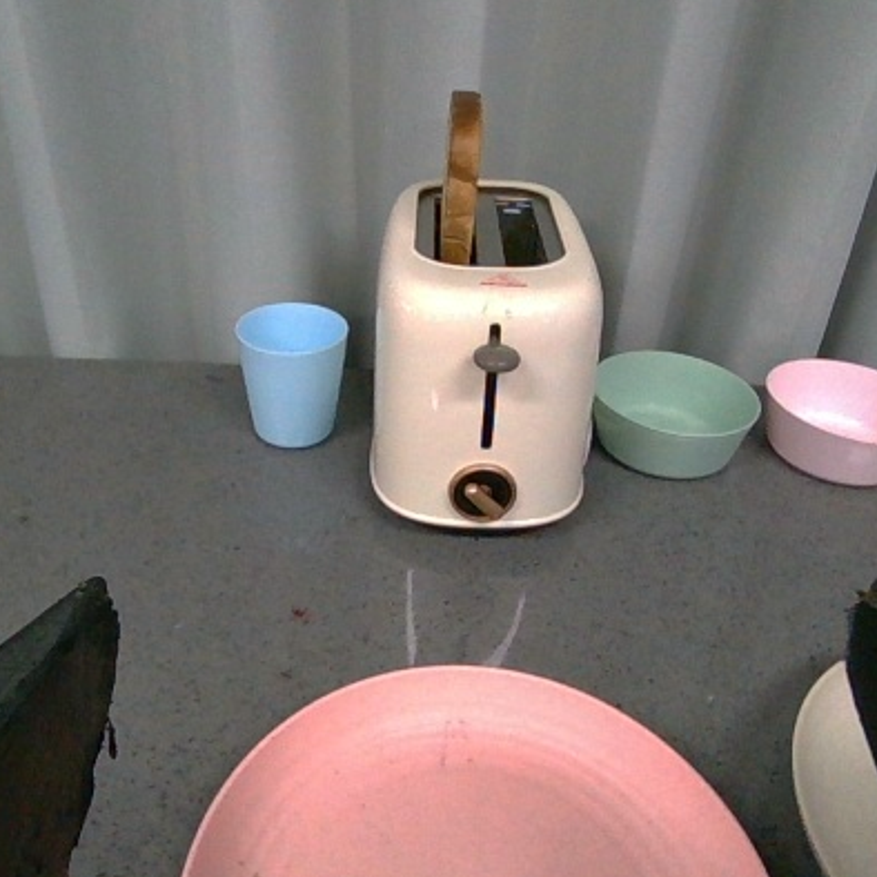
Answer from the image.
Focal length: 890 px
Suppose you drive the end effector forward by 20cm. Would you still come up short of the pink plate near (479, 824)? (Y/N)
N
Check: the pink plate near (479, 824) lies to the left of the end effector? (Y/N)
N
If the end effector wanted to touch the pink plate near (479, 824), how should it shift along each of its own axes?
2.7cm to the right, 27.9cm down, 17.3cm forward
